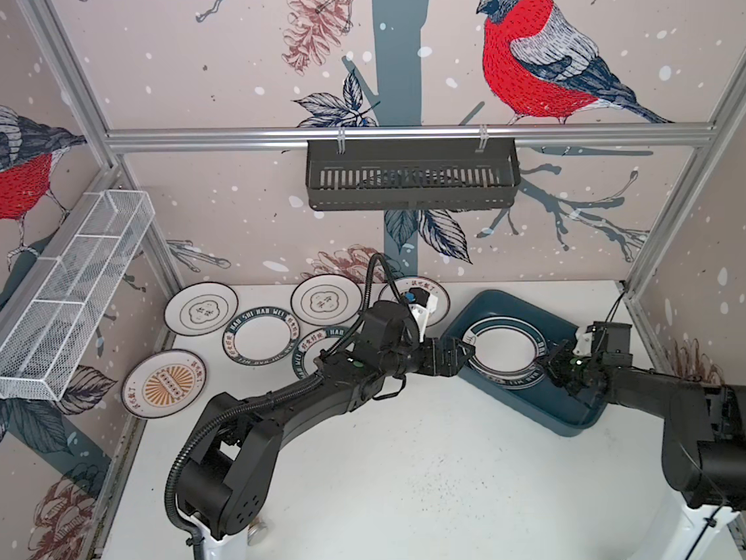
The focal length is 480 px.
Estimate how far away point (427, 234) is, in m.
1.160
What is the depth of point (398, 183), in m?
1.065
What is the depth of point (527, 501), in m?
0.878
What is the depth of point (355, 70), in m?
0.881
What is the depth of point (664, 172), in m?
1.030
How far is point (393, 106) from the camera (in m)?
0.934
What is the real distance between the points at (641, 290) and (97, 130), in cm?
129.2
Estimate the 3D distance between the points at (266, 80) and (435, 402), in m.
0.709
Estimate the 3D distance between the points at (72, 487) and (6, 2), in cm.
80.1
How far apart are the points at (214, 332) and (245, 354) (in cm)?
10.1
